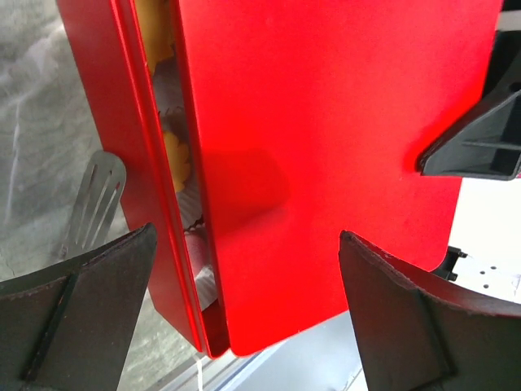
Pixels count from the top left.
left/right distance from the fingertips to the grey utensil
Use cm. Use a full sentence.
The side offset from the fingertips to the grey utensil works out to 7.8 centimetres to the left.
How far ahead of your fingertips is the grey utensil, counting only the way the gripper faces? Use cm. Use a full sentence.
The forward distance from the fingertips along the tool axis to the grey utensil is 3.3 centimetres.
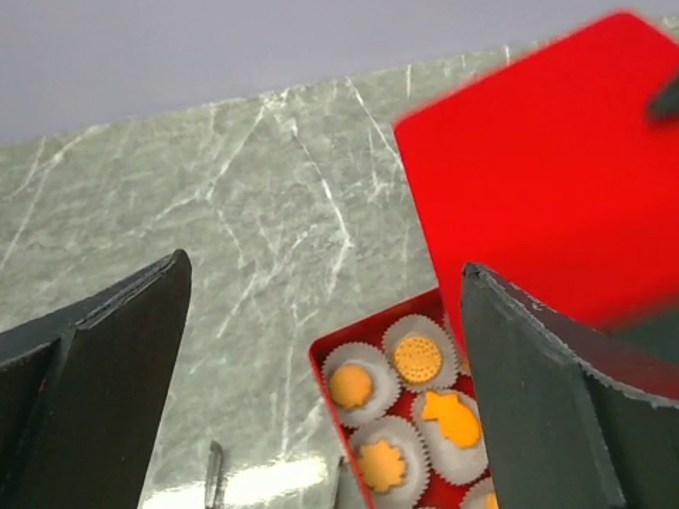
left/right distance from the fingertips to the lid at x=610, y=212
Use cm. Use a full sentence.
The side offset from the fingertips to the lid at x=610, y=212 works out to 14.0 centimetres to the right.
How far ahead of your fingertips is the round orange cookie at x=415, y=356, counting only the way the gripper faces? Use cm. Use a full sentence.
The forward distance from the fingertips along the tool axis to the round orange cookie at x=415, y=356 is 15.2 centimetres.
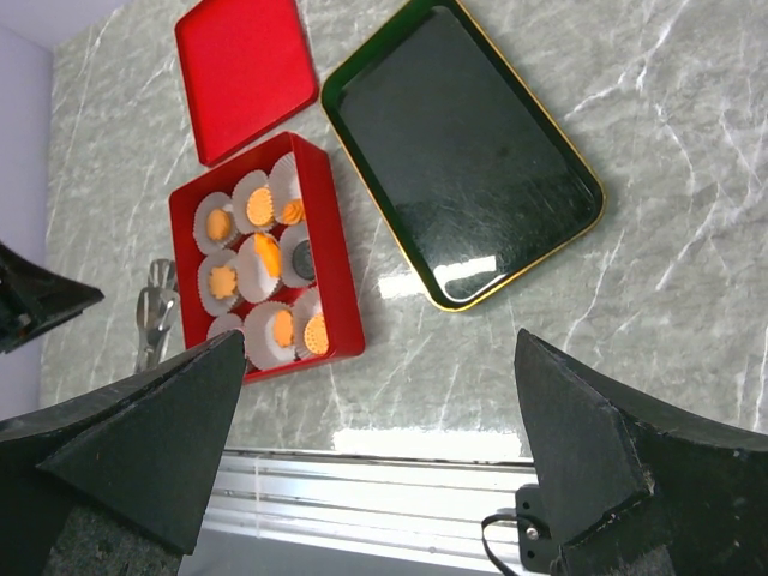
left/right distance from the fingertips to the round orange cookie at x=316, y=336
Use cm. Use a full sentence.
The side offset from the fingertips to the round orange cookie at x=316, y=336 works out to 7.9 centimetres to the left.
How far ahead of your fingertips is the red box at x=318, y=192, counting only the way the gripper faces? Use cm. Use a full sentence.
The forward distance from the fingertips along the tool axis to the red box at x=318, y=192 is 32.0 centimetres.
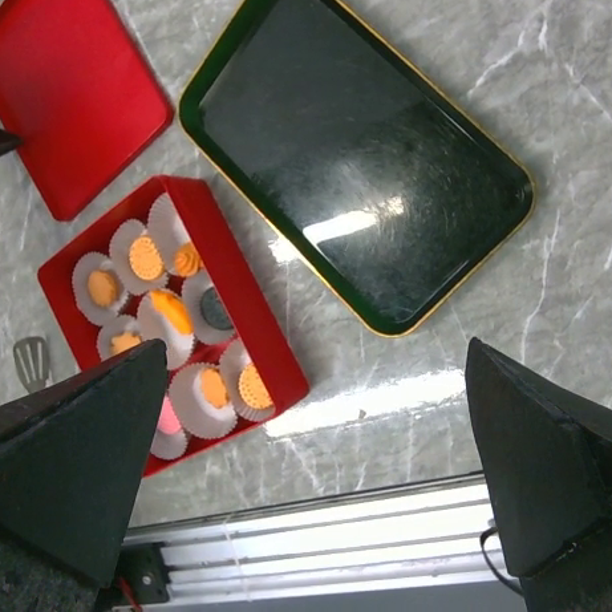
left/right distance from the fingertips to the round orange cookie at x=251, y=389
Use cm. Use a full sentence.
The side offset from the fingertips to the round orange cookie at x=251, y=389 works out to 7.4 centimetres to the left.
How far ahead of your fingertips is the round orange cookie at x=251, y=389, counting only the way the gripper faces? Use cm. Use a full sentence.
The forward distance from the fingertips along the tool axis to the round orange cookie at x=251, y=389 is 17.1 centimetres.
